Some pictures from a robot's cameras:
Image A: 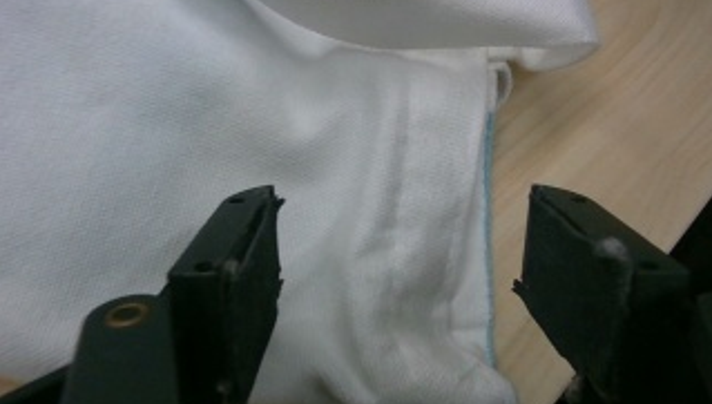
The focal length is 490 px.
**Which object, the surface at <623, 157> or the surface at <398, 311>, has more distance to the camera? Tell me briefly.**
The surface at <623, 157> sits farther back.

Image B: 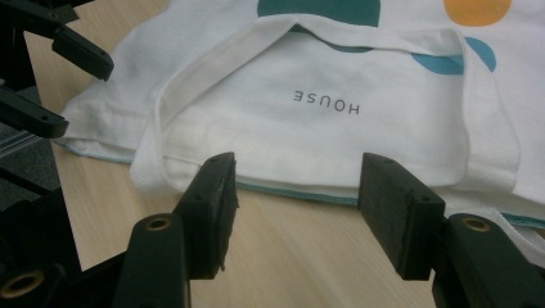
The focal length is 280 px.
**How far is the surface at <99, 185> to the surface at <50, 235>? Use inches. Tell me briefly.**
Somewhere around 3.1 in.

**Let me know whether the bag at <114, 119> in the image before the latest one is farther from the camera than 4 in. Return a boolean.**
true

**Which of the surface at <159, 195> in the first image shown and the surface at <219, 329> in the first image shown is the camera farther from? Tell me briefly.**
The surface at <159, 195> in the first image shown, I'd say.

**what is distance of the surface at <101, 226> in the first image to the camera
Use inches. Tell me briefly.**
Approximately 5.4 in.

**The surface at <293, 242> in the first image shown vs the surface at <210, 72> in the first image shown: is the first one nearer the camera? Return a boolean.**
true

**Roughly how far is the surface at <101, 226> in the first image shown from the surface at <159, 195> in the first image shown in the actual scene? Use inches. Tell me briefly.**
roughly 0.7 in

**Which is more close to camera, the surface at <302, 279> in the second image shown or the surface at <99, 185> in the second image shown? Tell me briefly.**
The surface at <302, 279> in the second image shown is closer to the camera.

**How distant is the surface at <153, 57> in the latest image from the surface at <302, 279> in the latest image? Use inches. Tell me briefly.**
Roughly 8.2 in.

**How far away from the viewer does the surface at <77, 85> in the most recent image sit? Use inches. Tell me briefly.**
10.3 in from the camera.

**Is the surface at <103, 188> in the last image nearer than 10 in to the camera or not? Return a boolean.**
true

